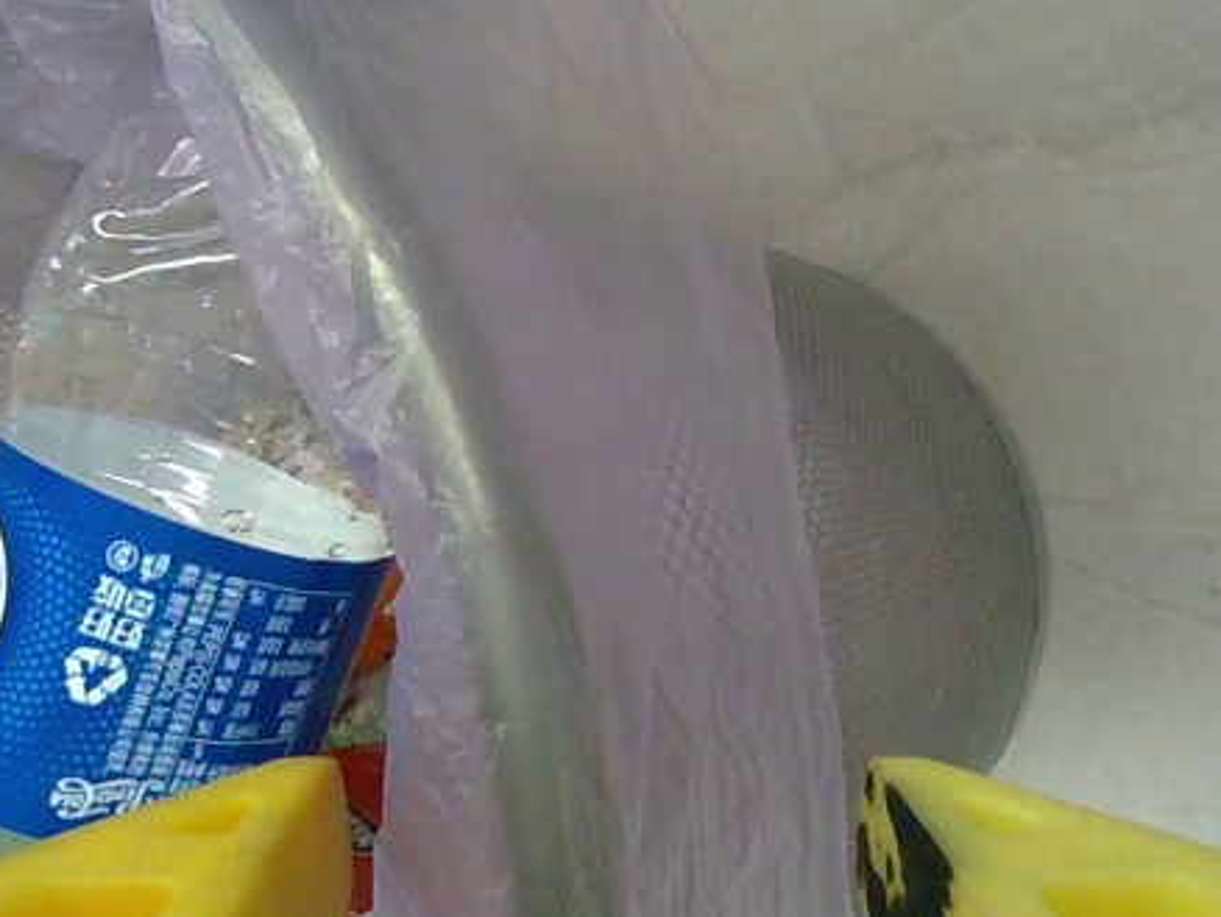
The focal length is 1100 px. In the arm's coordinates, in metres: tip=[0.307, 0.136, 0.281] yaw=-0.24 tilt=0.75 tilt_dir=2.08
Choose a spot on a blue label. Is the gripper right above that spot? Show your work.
Blue label: pixel (126, 609)
Spot straight below the gripper: (601, 815)
Error right in the image ≈ -0.066 m
Error up in the image ≈ 0.013 m
Image right, in the arm's axes = (cos(yaw), sin(yaw)) = (cos(-0.24), sin(-0.24)) = (0.971, -0.238)
Image up, in the arm's axes = (-sin(yaw), cos(yaw)) = (0.238, 0.971)
Move = error right × image right + error up × image up = -0.066 × (0.971, -0.238) + 0.013 × (0.238, 0.971) = (-0.061, 0.028) m
Goal = tip + move = (0.307, 0.136) + (-0.061, 0.028) = (0.246, 0.164) m
Length of the move = √((-0.061)² + 0.028²) = 0.067 m
Lined up (within 0.02 m)? 0.067 ≥ 0.02, so no
